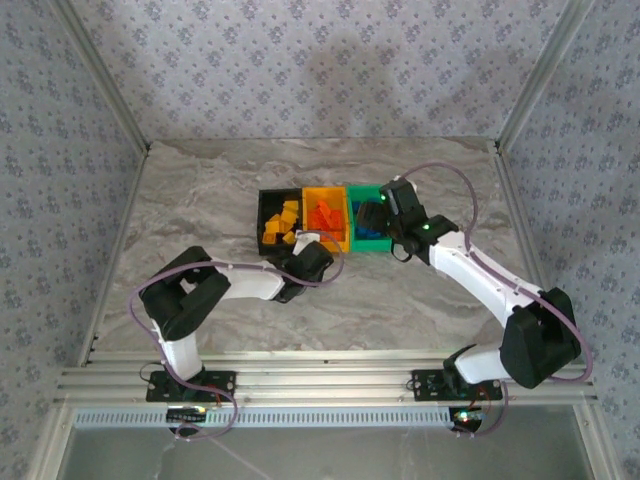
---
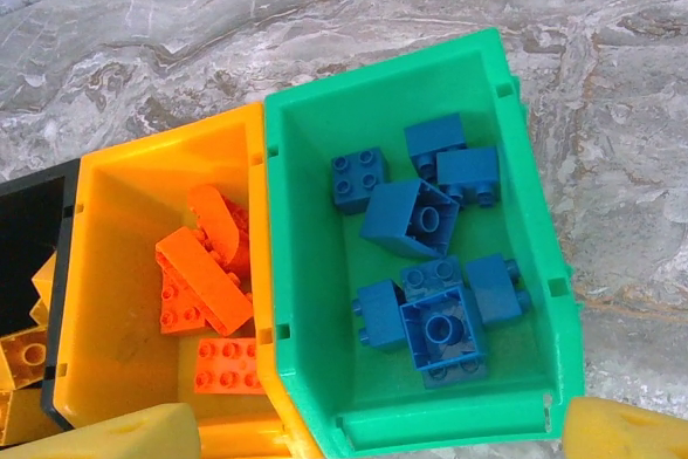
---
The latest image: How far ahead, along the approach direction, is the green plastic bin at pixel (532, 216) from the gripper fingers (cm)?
10.0 centimetres.
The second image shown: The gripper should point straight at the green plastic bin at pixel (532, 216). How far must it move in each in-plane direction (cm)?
Right 6.1 centimetres, up 0.7 centimetres.
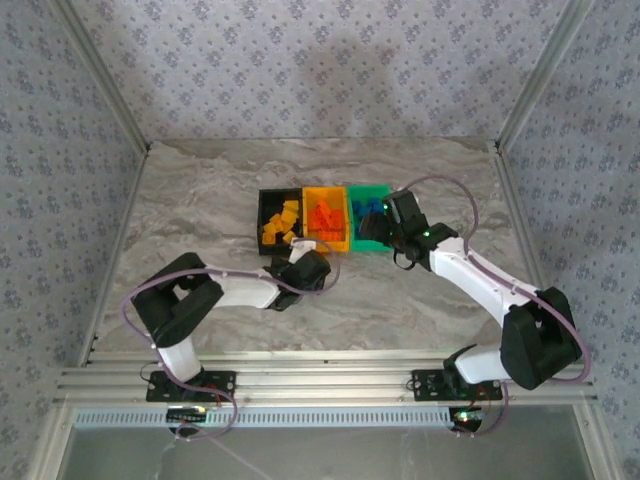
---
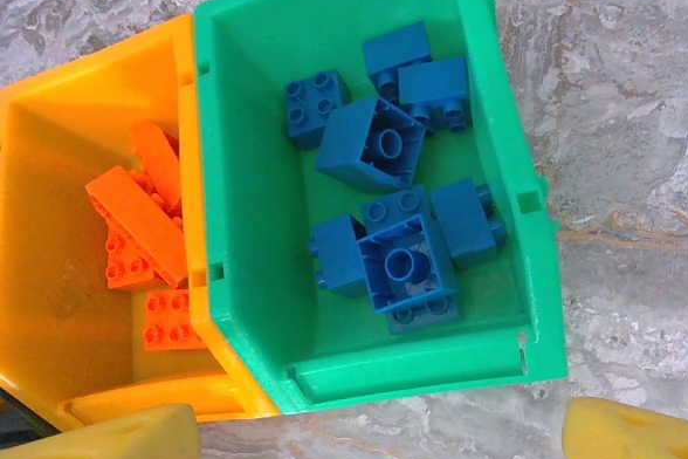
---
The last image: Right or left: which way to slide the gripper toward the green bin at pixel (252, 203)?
Left.
